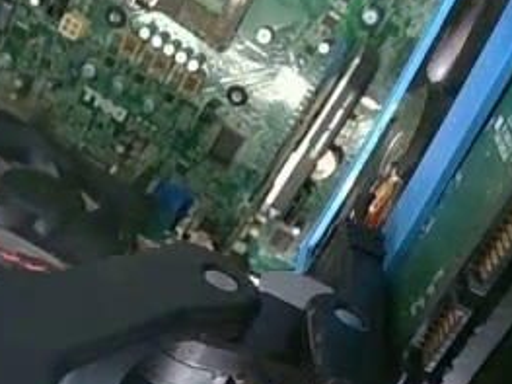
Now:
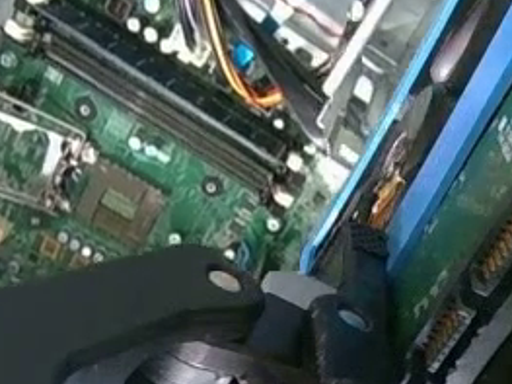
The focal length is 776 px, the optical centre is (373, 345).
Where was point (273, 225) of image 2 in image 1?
[370, 17]
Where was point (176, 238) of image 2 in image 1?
[264, 35]
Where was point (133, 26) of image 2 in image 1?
out of view
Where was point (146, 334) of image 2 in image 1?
on the gripper
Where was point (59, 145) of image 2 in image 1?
out of view
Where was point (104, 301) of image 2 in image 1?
on the gripper
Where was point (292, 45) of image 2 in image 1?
out of view
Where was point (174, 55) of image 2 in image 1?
out of view
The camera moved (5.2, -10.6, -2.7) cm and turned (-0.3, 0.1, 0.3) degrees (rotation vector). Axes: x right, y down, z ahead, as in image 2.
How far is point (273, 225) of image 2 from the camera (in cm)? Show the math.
In image 1: (370, 17)
Lens distortion: small
With the camera's turn undone = (370, 17) rotated by (0.3, -0.1, -0.3) degrees = (367, 12)
Shift in y = 12 − 225 = -213 px
Pixels from centre = 12 − 345 = -333 px
Depth = (focal length × move down − pixels from centre × move ahead) / shift = (776 × (-10.6) − (-333) × (-2.7)) / (-213) = (-8225.6 − 899.1) / (-213) = -9124.7 / (-213) = 42.8 cm
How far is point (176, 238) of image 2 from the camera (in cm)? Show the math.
In image 1: (264, 35)
Lens distortion: small
With the camera's turn undone = (264, 35) rotated by (0.3, -0.1, -0.3) degrees = (261, 31)
Shift in y = 31 − 238 = -207 px
Pixels from centre = 31 − 345 = -314 px
Depth = (focal length × move down − pixels from centre × move ahead) / shift = (776 × (-10.6) − (-314) × (-2.7)) / (-207) = (-8225.6 − 847.8) / (-207) = -9073.4 / (-207) = 43.8 cm
